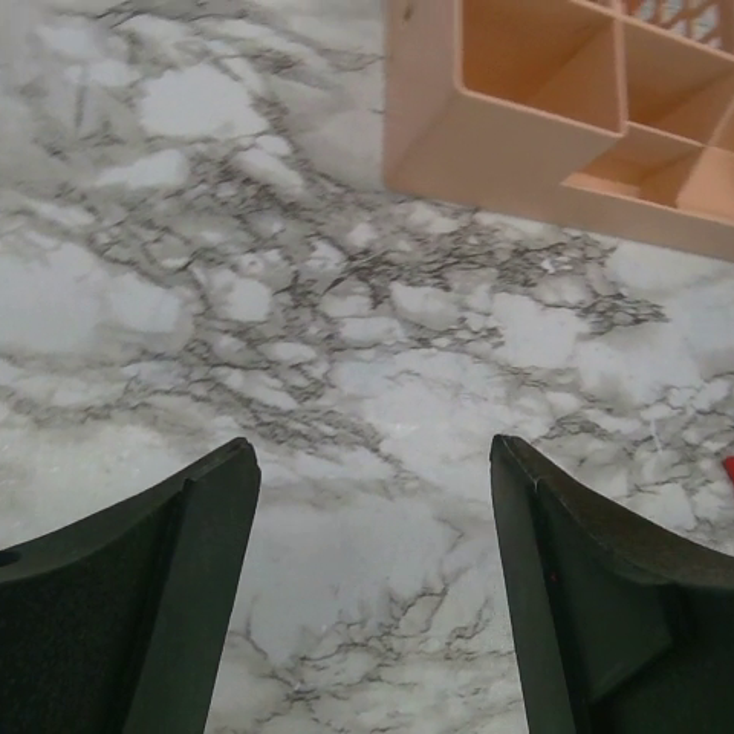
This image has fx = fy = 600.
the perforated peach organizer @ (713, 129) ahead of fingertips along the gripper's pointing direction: 8.6 inches
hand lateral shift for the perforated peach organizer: right: 6.8 inches
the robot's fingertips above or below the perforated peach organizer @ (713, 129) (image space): below
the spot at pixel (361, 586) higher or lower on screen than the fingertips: lower
